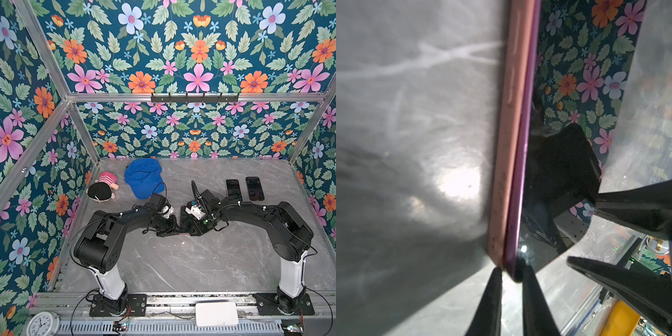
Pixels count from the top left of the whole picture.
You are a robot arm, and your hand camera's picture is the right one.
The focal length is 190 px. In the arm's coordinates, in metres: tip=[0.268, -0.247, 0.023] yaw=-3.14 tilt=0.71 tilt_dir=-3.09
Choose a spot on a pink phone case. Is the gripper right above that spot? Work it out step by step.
Pink phone case: at (508, 116)
Going straight down, the gripper lands at: (494, 258)
Offset right in the image ≈ 0.003 m
Offset up in the image ≈ 0.074 m
Image right, in the arm's axes = (cos(yaw), sin(yaw)) = (cos(-3.14), sin(-3.14)) = (-1.000, -0.002)
Image up, in the arm's axes = (-sin(yaw), cos(yaw)) = (0.002, -1.000)
Move = offset right × image right + offset up × image up = 0.003 × (-1.000, -0.002) + 0.074 × (0.002, -1.000) = (-0.003, -0.074) m
Target = tip + move = (0.268, -0.247) + (-0.003, -0.074) = (0.265, -0.321) m
Length of the move = √((-0.003)² + (-0.074)²) = 0.074 m
Lined up (within 0.02 m)? 0.074 ≥ 0.02, so no
